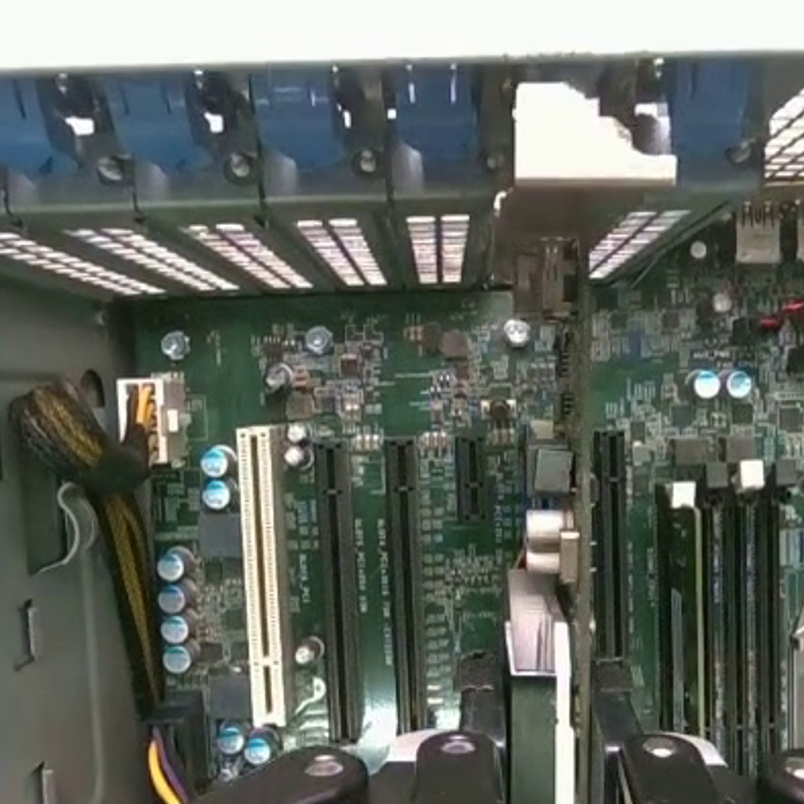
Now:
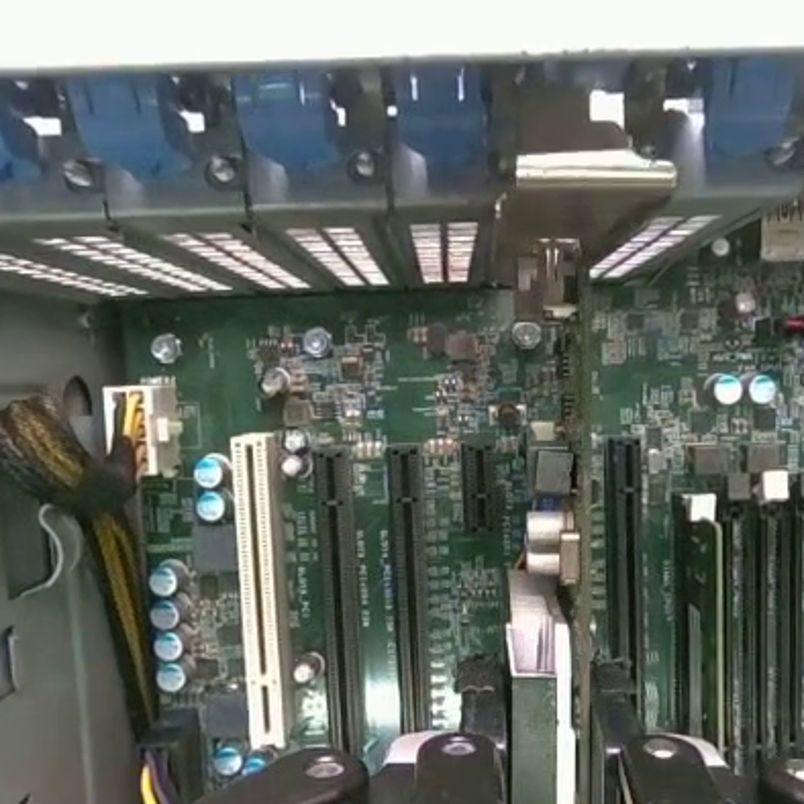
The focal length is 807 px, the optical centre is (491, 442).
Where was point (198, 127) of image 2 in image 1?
[218, 128]
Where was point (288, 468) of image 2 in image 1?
[291, 458]
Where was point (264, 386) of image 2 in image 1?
[268, 381]
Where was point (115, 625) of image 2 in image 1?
[124, 608]
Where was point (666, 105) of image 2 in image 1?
[637, 109]
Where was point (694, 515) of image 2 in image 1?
[675, 502]
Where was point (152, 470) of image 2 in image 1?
[162, 458]
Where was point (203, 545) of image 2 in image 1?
[208, 533]
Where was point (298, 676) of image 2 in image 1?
[299, 658]
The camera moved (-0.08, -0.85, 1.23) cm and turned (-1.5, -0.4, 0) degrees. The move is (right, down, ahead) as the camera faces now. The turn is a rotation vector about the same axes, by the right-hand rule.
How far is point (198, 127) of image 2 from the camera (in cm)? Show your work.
In image 1: (218, 128)
Lens distortion: small
Corrected for the turn = (218, 128) rotated by (1.5, 0.4, 0) degrees = (221, 104)
Parallax in x = 221 - 198 = 23 px
Pixels from centre = 221 - 491 = -270 px
Depth = (focal length * move right - pixels from centre * move ahead) / parallax = (807 * (-0.08) - (-270) * 1.23) / 23 = (-64.56 - (-332.1)) / 23 = 267.54 / 23 = 11.6 cm
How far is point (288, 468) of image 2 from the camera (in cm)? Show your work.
In image 1: (291, 458)
Lens distortion: small
Corrected for the turn = (291, 458) rotated by (1.5, 0.4, 0) degrees = (297, 437)
Parallax in y = 437 - 468 = -31 px
Pixels from centre = 437 - 442 = -5 px
Depth = (focal length * move down - pixels from centre * move ahead) / parallax = (807 * (-0.85) - (-5) * 1.23) / (-31) = (-685.95 - (-6.15)) / (-31) = -679.8 / (-31) = 21.9 cm
